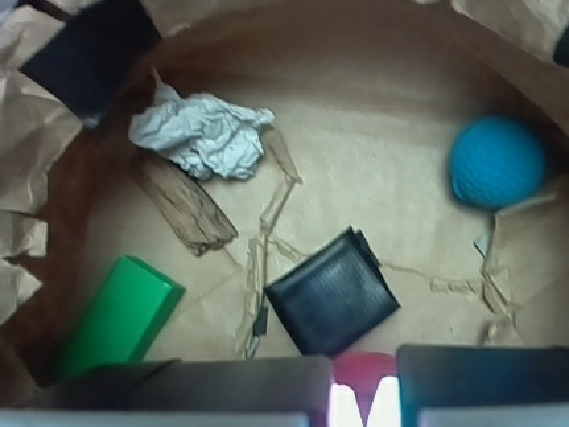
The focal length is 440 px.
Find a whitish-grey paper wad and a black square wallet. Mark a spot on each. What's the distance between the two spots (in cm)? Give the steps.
Whitish-grey paper wad: at (202, 134), depth ≈ 17.8 cm
Black square wallet: at (332, 291), depth ≈ 18.5 cm
Difference across the image ≈ 8.4 cm
Depth difference = 18.5 - 17.8 = 0.7 cm
Distance = √(difference across the image² + depth difference²) = √(8.4² + 0.7²) = 8.4 cm
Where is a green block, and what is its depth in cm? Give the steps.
Location: (118, 315)
Opposite edges: (86, 311), (148, 349)
Size in pixels = √((148 - 86)² + (349 - 311)²) = 73 px
Actual size ≈ 3.1 cm
Distance from the camera = focal length · actual size / size in pixels = 440 · 3.1 / 73 = 18.7 cm
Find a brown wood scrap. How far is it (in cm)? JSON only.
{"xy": [185, 206], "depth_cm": 19.0}
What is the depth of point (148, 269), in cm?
19.1
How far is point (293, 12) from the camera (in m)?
0.168
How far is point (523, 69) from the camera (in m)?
0.152
